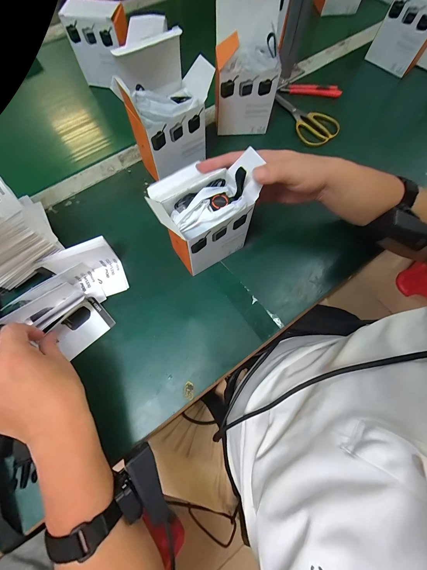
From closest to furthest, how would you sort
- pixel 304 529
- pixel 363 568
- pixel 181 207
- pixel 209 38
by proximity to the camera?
pixel 363 568 → pixel 304 529 → pixel 181 207 → pixel 209 38

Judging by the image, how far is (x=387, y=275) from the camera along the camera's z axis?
1028 millimetres

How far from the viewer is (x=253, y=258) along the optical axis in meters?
0.394

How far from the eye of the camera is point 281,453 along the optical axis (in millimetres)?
248

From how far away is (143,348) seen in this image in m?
0.342

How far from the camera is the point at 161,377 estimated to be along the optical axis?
0.329 metres

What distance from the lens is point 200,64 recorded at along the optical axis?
0.344 meters

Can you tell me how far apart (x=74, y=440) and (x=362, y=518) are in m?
0.240

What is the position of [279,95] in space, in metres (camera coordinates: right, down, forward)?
(0.142, -0.404, 0.516)

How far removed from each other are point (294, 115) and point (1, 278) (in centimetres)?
59.0

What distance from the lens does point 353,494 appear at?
169 mm

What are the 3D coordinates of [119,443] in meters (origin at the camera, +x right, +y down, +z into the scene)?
(-0.115, 0.193, 0.295)

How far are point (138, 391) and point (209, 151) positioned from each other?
483mm

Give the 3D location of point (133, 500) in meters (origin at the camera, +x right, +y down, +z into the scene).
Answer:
(-0.080, 0.215, 0.242)

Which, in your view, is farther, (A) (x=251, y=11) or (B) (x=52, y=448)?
(A) (x=251, y=11)

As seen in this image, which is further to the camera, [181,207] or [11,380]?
[181,207]

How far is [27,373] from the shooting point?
0.747 ft

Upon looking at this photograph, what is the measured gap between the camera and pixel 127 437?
0.299 meters

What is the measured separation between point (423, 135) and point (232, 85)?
58.2 centimetres

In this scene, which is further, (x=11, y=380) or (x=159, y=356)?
(x=159, y=356)

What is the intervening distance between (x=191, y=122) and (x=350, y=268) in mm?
331

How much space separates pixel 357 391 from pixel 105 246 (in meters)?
0.347

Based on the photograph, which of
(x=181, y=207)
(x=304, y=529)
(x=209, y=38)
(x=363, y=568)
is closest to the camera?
(x=363, y=568)
